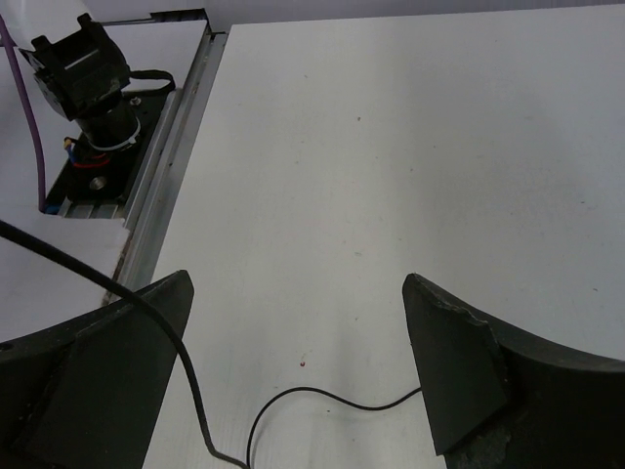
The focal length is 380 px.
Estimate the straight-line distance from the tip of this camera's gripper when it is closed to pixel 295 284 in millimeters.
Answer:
214

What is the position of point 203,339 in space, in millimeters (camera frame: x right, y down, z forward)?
(-97, 88, 338)

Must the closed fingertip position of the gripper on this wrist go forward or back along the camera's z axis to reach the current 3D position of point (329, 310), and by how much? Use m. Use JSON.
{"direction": "forward", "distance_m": 0.196}

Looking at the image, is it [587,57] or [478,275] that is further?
[587,57]

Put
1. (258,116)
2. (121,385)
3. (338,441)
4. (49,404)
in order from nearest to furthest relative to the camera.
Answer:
(49,404) < (121,385) < (338,441) < (258,116)

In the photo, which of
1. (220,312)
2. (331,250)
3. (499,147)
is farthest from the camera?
(499,147)

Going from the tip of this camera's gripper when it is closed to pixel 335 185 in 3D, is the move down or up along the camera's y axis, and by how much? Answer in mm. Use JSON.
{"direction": "up", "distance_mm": 78}

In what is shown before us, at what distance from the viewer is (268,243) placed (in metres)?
0.390

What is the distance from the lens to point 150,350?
0.373 ft

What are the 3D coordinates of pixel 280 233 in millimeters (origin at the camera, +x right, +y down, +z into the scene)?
(-33, -8, 396)

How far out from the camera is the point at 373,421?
0.957 ft

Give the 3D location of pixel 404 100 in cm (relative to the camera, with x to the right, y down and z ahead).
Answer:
(12.0, -18.3, 49.8)

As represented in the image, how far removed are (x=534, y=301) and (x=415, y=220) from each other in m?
0.130

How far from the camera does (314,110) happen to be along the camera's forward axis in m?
0.500

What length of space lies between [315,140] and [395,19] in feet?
0.999

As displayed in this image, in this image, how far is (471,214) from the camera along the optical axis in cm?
39.0

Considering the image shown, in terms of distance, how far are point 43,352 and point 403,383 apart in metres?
0.280

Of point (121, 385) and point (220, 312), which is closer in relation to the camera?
point (121, 385)

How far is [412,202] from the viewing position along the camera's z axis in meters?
0.405

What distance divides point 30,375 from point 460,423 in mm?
94

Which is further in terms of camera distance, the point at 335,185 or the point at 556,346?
the point at 335,185

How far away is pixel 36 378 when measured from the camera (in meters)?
0.067

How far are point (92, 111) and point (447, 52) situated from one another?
0.478 metres

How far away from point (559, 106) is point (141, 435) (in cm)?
55.4

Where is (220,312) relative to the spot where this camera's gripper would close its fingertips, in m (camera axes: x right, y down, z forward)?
(-0.079, 0.050, 0.203)

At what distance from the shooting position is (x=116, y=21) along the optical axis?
2.194 ft

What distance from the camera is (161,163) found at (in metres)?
0.473
